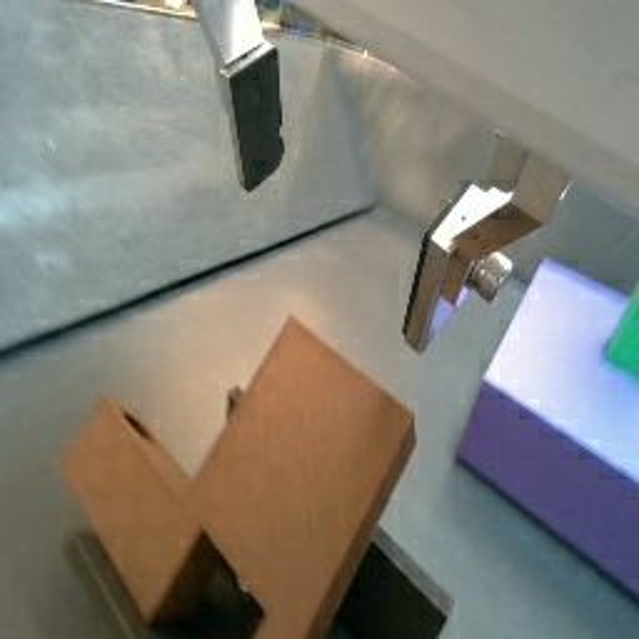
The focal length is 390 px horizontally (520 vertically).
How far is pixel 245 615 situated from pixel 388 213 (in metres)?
0.48

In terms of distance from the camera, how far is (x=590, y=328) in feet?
1.05

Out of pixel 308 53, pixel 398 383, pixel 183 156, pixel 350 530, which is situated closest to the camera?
pixel 350 530

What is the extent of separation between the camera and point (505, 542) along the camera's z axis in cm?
22.9

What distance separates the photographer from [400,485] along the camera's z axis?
0.24 meters

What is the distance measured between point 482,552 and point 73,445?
0.22m

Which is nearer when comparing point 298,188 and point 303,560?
point 303,560

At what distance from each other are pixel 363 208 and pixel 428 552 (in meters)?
0.41

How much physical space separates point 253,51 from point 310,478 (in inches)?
4.96

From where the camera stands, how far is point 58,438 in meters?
0.22

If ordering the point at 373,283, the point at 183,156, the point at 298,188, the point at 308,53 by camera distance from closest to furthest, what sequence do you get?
the point at 183,156 < the point at 373,283 < the point at 298,188 < the point at 308,53

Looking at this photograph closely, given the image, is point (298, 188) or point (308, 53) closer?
point (298, 188)

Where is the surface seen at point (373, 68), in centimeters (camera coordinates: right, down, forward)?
(8.8, -27.1, 55.8)

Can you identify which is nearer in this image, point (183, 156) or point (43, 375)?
point (43, 375)

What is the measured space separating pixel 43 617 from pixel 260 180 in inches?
6.57

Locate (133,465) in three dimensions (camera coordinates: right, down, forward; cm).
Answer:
(-7.5, 4.6, 16.2)

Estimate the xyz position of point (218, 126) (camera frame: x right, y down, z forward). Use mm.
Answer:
(-99, -152, 408)

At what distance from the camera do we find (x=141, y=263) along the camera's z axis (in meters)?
0.32

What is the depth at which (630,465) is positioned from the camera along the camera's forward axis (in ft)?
0.68

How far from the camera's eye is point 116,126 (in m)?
0.33

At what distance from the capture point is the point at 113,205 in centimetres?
31.2

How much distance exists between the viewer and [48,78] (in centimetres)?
30.1
